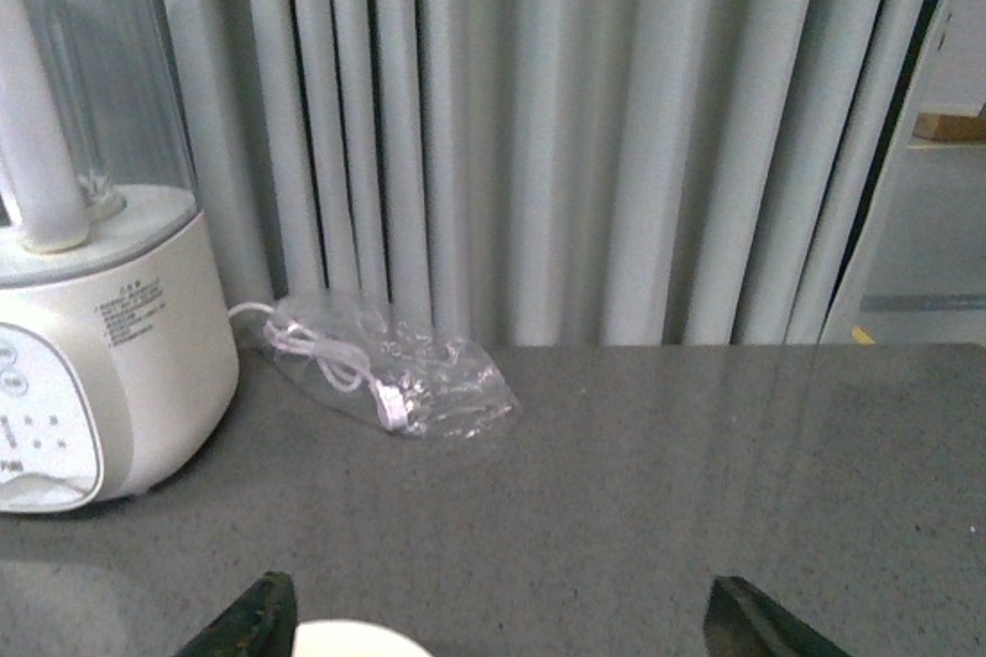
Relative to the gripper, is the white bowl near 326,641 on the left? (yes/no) yes
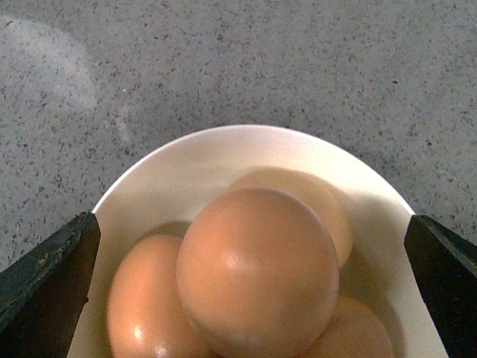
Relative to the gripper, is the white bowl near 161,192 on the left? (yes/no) yes
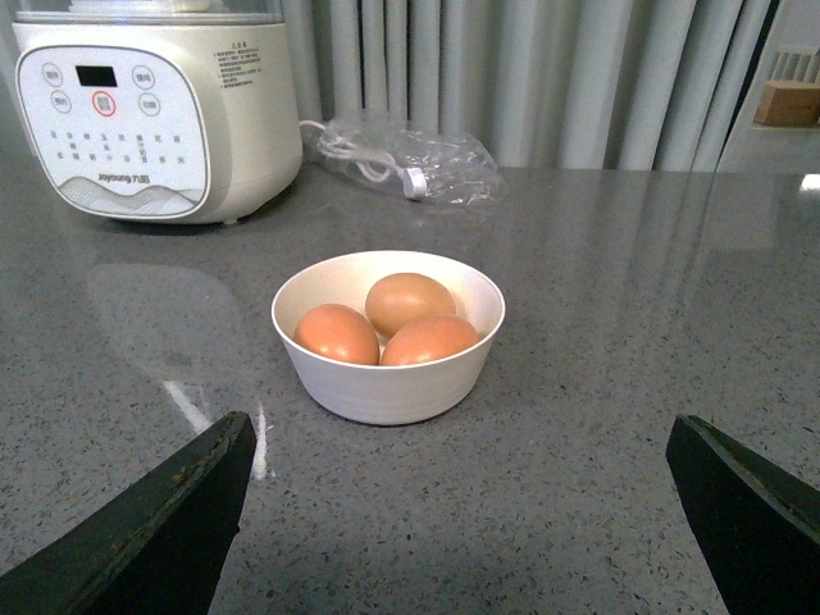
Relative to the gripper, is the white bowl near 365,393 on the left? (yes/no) yes
